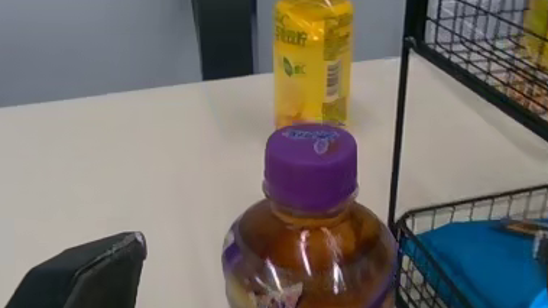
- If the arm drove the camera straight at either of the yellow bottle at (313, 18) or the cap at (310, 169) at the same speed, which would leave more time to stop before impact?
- the yellow bottle
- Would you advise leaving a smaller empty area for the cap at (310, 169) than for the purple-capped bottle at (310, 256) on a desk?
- yes
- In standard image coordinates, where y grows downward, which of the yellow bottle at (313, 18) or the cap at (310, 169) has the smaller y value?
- the yellow bottle
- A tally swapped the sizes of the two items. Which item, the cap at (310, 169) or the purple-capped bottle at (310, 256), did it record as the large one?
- the cap
